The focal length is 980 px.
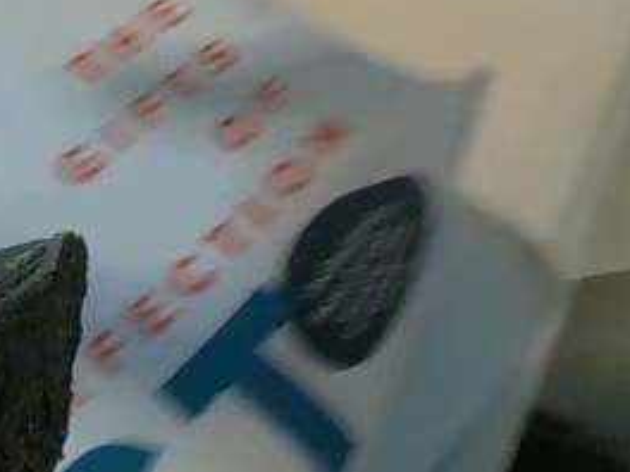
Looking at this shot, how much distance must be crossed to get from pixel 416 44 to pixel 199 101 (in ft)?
0.197

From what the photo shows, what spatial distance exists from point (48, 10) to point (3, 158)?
41 millimetres

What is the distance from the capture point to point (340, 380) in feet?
0.614

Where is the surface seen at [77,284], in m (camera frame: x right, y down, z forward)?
(-0.026, 0.005, 0.105)

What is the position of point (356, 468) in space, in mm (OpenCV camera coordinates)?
(7, 42, 180)

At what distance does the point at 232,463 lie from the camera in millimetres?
173

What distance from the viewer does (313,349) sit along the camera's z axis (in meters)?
0.188

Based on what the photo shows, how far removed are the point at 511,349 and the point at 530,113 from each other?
6.4cm

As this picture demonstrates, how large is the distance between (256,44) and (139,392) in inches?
3.46

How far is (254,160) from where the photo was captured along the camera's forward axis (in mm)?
205

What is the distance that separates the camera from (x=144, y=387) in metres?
0.175

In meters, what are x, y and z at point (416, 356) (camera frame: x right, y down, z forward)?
(0.020, 0.024, 0.195)

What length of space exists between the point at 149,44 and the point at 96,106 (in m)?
0.021

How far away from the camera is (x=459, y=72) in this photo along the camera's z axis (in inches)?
9.30

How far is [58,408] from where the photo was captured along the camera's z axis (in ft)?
0.330

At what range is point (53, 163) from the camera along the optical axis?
0.191 m

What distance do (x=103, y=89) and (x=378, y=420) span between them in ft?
0.290

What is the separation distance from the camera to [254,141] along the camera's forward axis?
0.207 m
